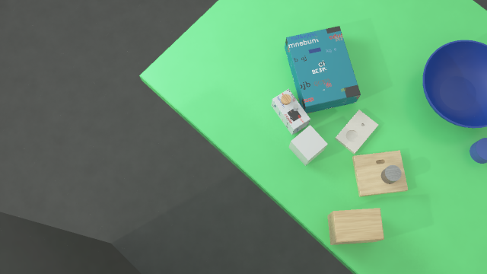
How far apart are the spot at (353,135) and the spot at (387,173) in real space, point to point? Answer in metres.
0.096
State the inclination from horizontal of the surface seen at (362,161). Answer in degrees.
0
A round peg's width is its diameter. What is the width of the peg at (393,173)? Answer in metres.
0.028
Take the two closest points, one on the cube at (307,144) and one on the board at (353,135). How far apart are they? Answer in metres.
0.029
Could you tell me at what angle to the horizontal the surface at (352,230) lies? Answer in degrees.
0
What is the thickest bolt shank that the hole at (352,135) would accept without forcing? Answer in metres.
0.022
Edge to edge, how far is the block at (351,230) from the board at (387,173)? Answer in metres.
0.029
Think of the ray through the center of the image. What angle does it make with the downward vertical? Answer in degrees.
15
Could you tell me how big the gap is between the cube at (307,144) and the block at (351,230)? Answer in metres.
0.095
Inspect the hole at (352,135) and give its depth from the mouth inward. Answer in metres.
0.004
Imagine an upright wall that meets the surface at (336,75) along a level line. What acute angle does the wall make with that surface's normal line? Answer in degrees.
0
